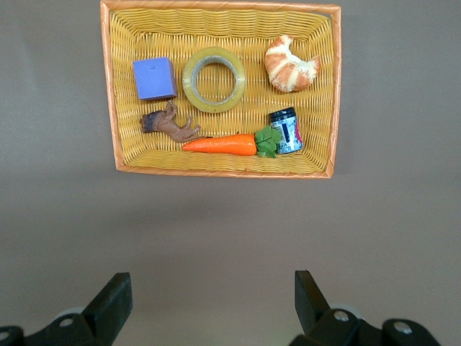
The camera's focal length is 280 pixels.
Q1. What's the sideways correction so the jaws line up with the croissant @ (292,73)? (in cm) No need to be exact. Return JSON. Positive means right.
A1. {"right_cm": 12}

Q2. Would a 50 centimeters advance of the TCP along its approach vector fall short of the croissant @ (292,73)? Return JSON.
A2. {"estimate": false}

